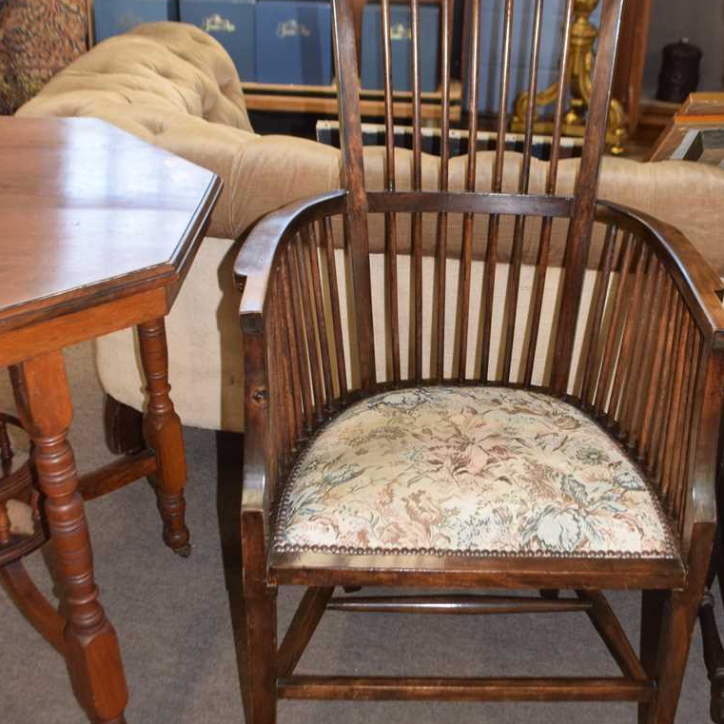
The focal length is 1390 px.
1. How wide is the blue cardboard box at pixel (401, 46) from the gripper's point of view in cm? Round it. Reply in plain English.
The estimated width of the blue cardboard box at pixel (401, 46) is 22 cm.
2. How far back from the lens is the beige buttoned sofa at pixel (282, 171) in cm? Round it. Reply in plain English.
The distance from the camera to the beige buttoned sofa at pixel (282, 171) comes out to 205 cm.
3. For this image, determine the depth of the blue cardboard box at pixel (401, 46). I need it in cm. Round it. Reply in plain English.
The z-distance from the camera to the blue cardboard box at pixel (401, 46) is 386 cm.
4. Now find how far the blue cardboard box at pixel (401, 46) is from the table turned leg at pixel (76, 566). I need it in cm. Round it. Reply in plain English.
As the crow flies, the table turned leg at pixel (76, 566) to the blue cardboard box at pixel (401, 46) is 235 cm.
